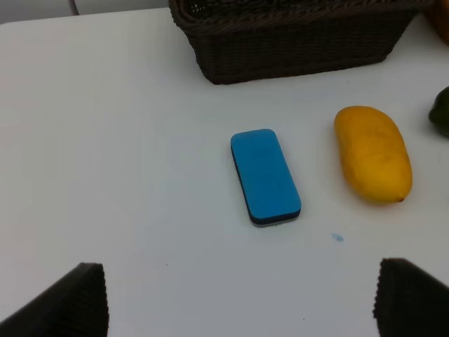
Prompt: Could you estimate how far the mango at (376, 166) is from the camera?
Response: 38.2 centimeters.

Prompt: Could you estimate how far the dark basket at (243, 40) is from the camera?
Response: 46.5 centimeters.

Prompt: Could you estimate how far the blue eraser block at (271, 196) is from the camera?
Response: 40.3 centimeters.

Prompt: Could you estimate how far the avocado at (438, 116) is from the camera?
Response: 44.1 centimeters.

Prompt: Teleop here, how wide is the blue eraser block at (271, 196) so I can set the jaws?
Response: That'd be about 5.0 centimeters.

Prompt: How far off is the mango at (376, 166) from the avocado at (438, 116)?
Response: Around 11.5 centimeters, point to point.

